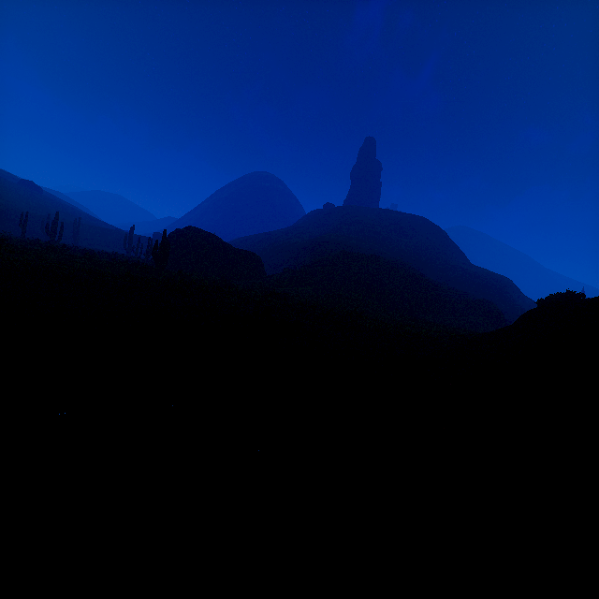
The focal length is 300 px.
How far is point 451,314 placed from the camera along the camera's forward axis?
32.1 metres

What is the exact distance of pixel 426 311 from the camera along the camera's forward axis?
31.4m

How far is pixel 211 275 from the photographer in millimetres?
29703

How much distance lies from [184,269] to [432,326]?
22868 mm

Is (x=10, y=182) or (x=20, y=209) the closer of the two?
(x=20, y=209)

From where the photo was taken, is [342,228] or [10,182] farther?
[10,182]

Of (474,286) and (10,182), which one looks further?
(10,182)

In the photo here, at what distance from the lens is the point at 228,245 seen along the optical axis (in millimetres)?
31078

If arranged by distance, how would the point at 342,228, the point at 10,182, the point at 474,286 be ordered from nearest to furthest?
the point at 474,286, the point at 342,228, the point at 10,182

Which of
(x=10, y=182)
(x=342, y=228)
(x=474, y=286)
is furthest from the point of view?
(x=10, y=182)

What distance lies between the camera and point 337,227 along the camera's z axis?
6600cm

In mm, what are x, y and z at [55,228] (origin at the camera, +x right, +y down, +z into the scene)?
(-27933, -8096, 34312)

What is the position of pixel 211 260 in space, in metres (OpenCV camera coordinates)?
(-8.87, -3.90, 30.05)

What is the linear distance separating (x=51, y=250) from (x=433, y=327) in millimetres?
25583

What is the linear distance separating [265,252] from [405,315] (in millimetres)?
38460

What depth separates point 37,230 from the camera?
170 feet

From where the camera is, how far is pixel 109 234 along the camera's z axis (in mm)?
64062

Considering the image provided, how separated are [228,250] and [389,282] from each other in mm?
18318

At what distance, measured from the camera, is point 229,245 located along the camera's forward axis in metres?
33.4

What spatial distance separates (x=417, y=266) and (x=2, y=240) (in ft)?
174

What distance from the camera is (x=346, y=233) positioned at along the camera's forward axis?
6325 cm

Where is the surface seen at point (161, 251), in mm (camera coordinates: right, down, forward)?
(-9579, -3344, 20781)

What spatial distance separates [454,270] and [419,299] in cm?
3042
